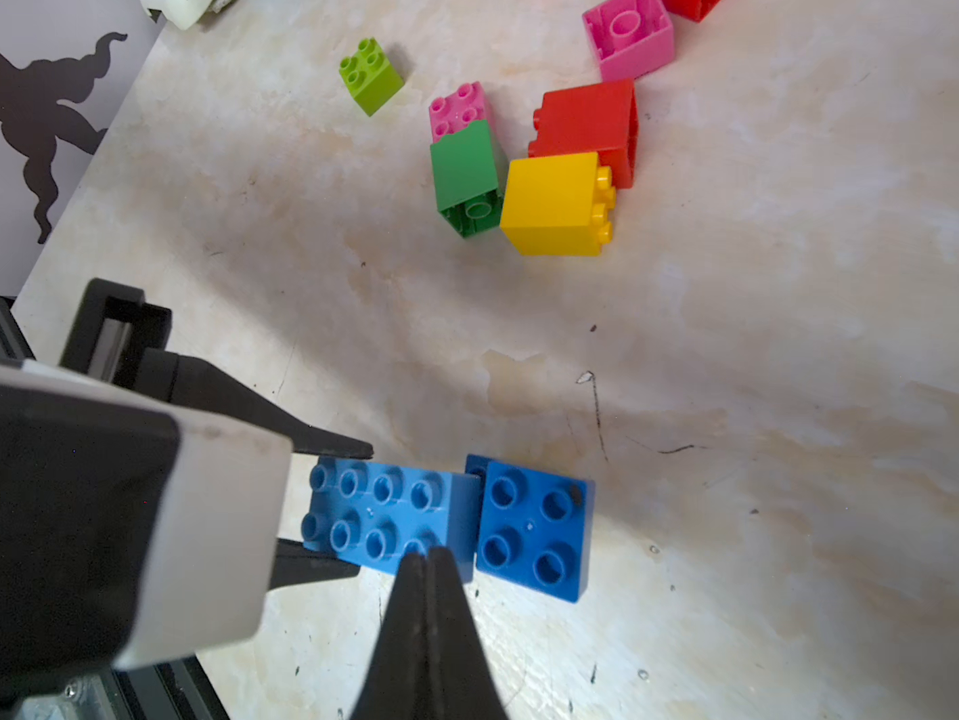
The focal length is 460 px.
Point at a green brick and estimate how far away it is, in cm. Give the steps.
Pixel: (469, 162)
Edge pixels: (435, 183), (506, 174)
Size in the image = √((506 - 435)² + (183 - 174)²) = 72 px
Actual size ≈ 3.6 cm
Depth = focal length × actual size / size in the image = 460 × 3.6 / 72 = 23.0 cm
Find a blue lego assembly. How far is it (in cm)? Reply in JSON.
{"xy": [384, 510], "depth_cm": 15.4}
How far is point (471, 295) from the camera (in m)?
0.239
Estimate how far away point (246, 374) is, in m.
0.302
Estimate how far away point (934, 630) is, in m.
0.135
